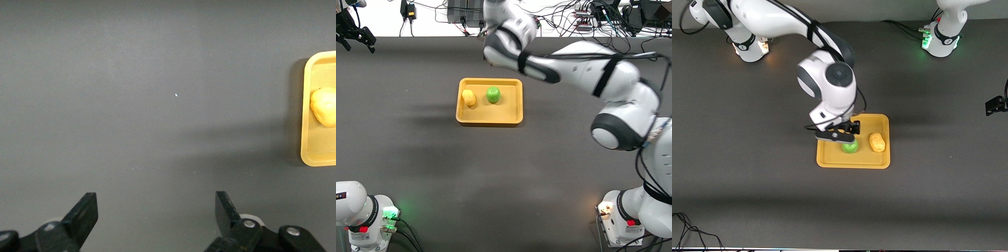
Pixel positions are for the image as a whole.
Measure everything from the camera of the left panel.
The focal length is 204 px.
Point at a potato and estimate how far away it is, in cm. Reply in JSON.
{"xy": [325, 106], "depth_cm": 43.0}
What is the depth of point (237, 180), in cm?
52.2
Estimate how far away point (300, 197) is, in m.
0.53
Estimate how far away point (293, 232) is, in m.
0.10
